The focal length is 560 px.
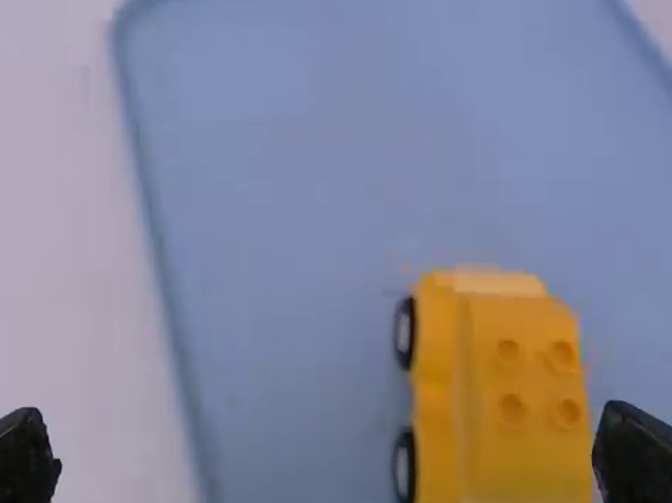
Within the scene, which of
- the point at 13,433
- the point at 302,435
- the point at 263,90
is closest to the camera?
the point at 13,433

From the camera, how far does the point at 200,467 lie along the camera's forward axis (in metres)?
0.21

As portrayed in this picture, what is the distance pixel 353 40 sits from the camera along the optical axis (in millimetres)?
298

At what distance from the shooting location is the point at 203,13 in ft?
0.98

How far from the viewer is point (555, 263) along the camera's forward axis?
25.3 centimetres

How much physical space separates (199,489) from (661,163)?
10.17 inches

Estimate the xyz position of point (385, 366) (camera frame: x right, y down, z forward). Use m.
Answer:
(0.020, 0.046, 0.229)

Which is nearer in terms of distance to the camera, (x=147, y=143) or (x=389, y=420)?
(x=389, y=420)

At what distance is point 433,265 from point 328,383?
7.0 centimetres

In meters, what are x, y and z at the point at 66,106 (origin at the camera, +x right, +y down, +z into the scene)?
(-0.134, -0.072, 0.271)

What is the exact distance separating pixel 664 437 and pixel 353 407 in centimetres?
15.2

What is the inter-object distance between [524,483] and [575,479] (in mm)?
14

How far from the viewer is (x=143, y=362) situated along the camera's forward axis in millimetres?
223

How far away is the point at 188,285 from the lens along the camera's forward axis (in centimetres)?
23.6

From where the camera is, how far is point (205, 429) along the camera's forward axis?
0.702 ft

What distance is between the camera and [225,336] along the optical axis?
0.23 m

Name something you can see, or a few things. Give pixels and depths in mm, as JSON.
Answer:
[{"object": "tray", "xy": [275, 97], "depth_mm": 280}, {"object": "yellow car", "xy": [504, 412], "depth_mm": 159}]

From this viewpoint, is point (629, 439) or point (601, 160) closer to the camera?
point (629, 439)
